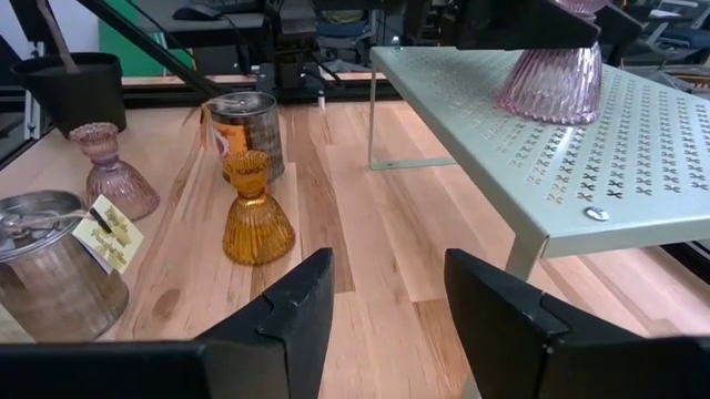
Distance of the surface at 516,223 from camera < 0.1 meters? no
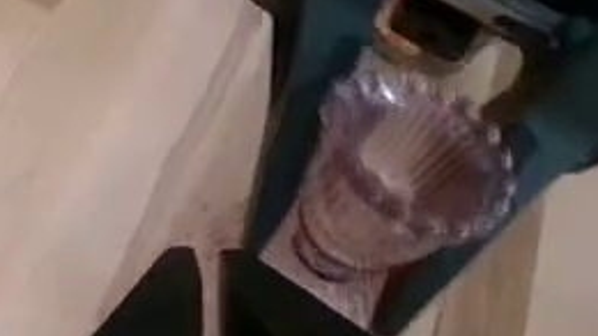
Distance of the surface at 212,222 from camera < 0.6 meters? yes
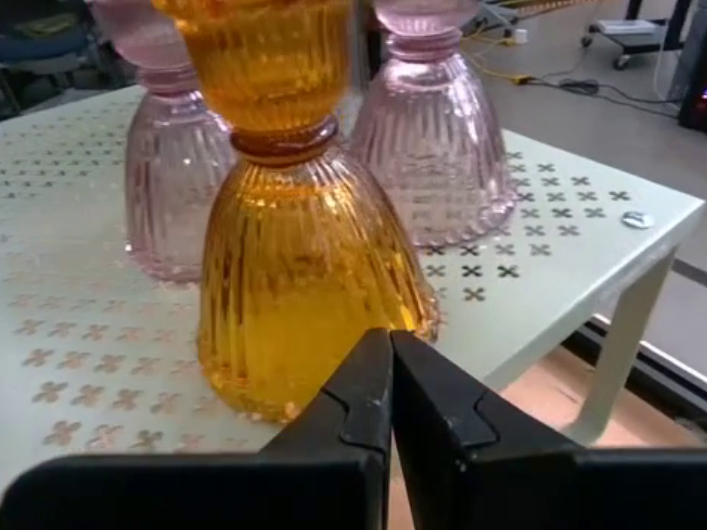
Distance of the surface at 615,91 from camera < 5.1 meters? yes
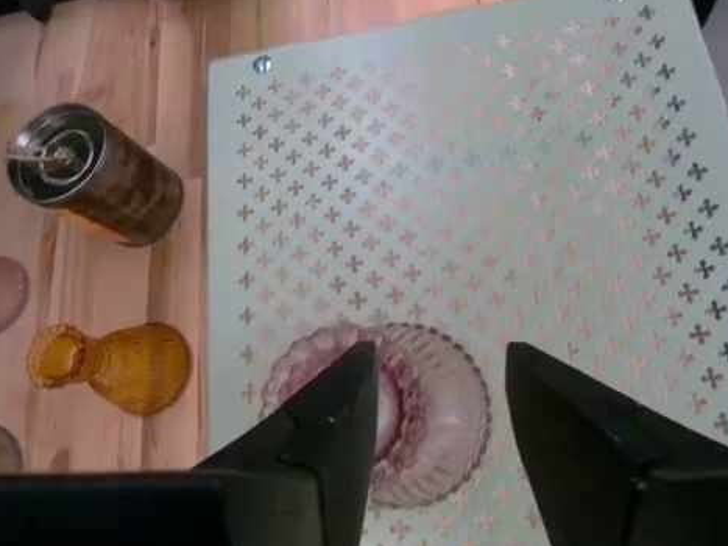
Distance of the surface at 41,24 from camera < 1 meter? yes
